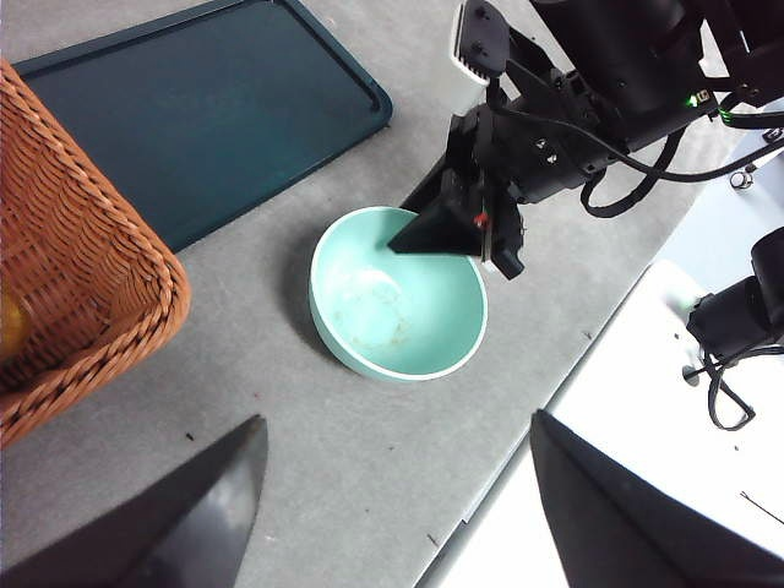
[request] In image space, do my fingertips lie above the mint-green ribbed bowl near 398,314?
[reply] no
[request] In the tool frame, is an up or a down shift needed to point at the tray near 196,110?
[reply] up
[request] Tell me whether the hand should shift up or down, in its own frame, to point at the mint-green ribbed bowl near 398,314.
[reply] down
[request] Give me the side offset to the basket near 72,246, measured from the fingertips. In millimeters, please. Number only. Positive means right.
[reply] -183
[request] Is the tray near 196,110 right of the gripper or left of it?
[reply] left
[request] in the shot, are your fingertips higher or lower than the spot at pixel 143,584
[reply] higher
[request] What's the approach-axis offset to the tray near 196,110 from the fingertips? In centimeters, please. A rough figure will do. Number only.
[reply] 33
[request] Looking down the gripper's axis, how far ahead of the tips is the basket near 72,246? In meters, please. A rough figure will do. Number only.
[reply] 0.19
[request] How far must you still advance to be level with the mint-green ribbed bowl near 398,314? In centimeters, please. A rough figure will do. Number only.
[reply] 27
